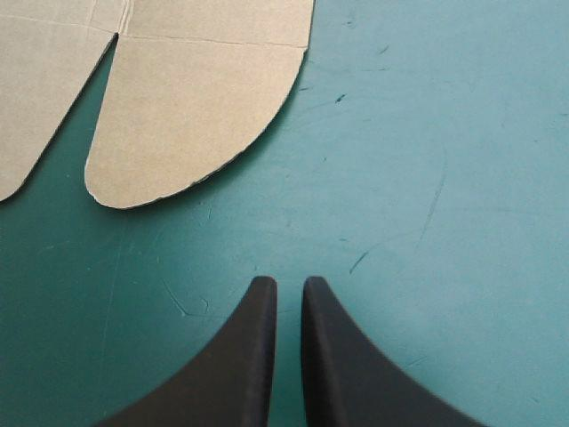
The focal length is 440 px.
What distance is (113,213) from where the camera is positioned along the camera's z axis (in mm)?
201

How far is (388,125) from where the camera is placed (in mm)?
201

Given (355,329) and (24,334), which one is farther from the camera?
(24,334)

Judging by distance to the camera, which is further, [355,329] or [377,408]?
[355,329]

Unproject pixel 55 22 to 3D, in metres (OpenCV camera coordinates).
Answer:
(-0.118, -0.088, 0.229)

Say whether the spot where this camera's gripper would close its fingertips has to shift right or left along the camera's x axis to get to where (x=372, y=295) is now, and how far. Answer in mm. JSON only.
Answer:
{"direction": "right", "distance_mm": 35}

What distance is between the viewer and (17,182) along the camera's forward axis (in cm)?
20.9

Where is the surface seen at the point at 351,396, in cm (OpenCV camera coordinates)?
(1.0, 3.1, 6.7)

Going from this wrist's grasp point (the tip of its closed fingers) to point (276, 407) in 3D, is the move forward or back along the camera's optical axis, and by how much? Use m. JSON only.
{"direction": "forward", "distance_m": 0.050}

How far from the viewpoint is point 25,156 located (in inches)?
8.40

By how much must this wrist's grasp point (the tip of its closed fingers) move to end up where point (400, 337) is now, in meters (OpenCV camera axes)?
(0.045, 0.025, 0.051)

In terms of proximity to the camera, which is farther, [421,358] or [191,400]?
[421,358]

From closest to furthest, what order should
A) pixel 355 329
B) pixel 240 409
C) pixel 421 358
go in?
pixel 240 409 → pixel 355 329 → pixel 421 358

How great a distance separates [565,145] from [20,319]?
24.7 centimetres

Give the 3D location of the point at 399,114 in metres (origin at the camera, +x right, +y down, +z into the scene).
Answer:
(0.053, -0.036, 0.201)

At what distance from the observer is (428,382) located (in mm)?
167

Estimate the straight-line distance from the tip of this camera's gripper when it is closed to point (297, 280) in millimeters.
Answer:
63

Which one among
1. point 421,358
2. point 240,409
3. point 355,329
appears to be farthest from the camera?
point 421,358

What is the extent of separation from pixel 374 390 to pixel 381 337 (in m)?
0.110

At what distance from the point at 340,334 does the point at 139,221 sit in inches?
5.36

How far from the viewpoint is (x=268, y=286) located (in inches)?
4.34

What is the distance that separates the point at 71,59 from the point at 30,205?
0.076 metres

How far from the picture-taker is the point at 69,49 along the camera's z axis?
0.225 meters

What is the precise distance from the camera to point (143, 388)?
0.182 m

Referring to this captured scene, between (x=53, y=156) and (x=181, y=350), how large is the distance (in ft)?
0.363

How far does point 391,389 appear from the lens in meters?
0.070

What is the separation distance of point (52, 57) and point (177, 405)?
215mm
